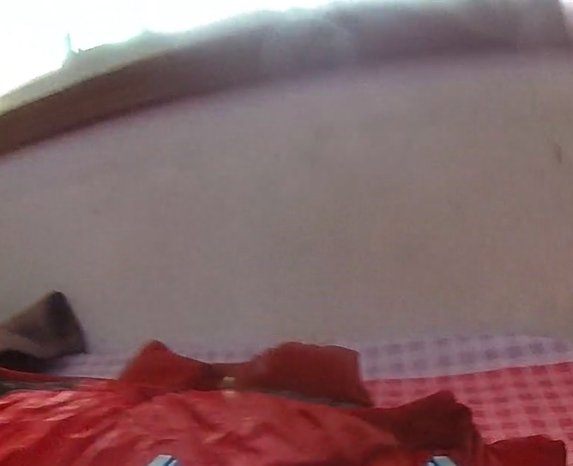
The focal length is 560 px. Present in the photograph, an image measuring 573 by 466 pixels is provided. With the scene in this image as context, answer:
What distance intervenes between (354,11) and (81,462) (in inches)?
20.21

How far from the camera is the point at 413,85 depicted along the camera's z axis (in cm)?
56.8

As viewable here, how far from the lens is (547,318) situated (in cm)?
54.7

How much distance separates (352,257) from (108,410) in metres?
0.38

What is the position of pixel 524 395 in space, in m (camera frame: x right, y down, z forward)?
(0.223, 0.145, 0.478)

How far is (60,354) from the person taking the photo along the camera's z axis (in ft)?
2.52

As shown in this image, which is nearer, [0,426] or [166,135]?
[0,426]

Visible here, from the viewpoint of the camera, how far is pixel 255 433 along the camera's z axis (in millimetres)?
259

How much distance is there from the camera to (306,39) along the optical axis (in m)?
0.60

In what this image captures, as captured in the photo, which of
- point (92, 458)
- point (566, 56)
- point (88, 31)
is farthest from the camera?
point (88, 31)

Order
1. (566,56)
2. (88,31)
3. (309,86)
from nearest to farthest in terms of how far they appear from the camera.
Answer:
1. (566,56)
2. (309,86)
3. (88,31)

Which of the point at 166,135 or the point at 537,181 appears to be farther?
the point at 166,135

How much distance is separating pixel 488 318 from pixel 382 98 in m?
0.26

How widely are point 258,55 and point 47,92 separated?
1.069 ft

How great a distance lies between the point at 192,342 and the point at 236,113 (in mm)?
297

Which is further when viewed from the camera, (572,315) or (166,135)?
(166,135)

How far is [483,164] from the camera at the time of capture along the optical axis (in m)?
0.55

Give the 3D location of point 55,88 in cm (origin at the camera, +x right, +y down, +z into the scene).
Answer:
(-32.4, -21.6, 74.1)

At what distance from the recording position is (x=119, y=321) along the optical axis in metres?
0.76

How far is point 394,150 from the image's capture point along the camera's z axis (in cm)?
58.6

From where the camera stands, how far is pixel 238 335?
0.69 metres

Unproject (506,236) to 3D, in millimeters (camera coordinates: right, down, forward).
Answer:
(225, -3, 554)

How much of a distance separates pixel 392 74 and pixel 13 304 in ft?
2.21
